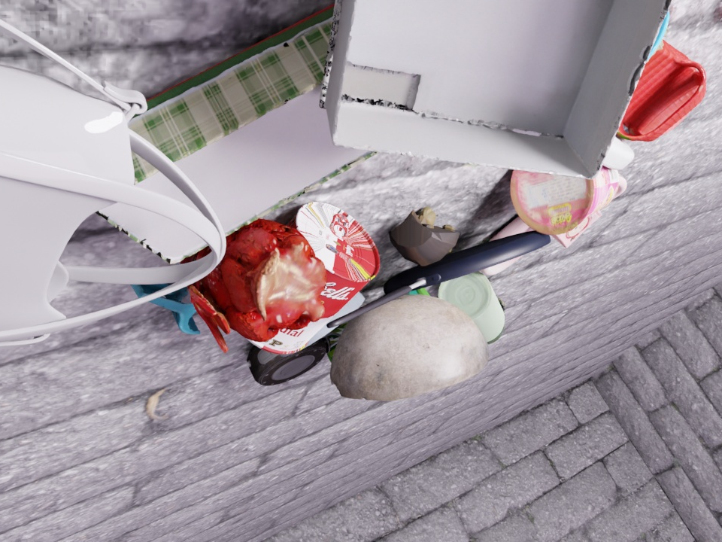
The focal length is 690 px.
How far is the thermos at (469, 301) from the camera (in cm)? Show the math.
Edges: (444, 281), (501, 334)
Physical span parallel to the image plane ≈ 11.8 cm
Span in pixels = √((501 - 444)² + (334 - 281)²) = 78 px
Depth = focal length · physical span / span in pixels = 690 · 11.8 / 78 = 104.4 cm
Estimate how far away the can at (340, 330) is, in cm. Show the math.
Edges: (327, 354), (426, 287)
Physical span parallel to the image plane ≈ 15.4 cm
Span in pixels = √((426 - 327)² + (354 - 287)²) = 120 px
Depth = focal length · physical span / span in pixels = 690 · 15.4 / 120 = 88.5 cm
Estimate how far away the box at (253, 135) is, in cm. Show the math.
Edges: (100, 213), (330, 9)
Physical span parallel to the image plane ≈ 20.0 cm
Span in pixels = √((330 - 100)² + (213 - 9)²) = 307 px
Depth = focal length · physical span / span in pixels = 690 · 20.0 / 307 = 45.0 cm
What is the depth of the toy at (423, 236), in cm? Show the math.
Edges: (407, 260), (449, 225)
Physical span parallel to the image plane ≈ 5.8 cm
Span in pixels = √((449 - 407)² + (260 - 225)²) = 55 px
Depth = focal length · physical span / span in pixels = 690 · 5.8 / 55 = 72.8 cm
